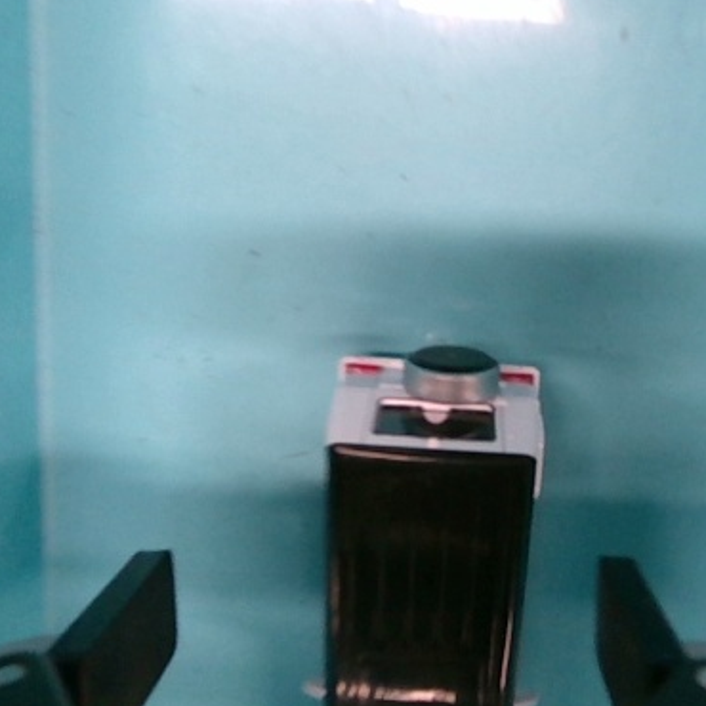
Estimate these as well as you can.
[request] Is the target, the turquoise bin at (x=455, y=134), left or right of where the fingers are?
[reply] right
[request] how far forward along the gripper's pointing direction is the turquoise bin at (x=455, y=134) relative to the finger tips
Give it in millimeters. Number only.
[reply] 33
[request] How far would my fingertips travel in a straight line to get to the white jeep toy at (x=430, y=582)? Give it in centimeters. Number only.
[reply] 0.9
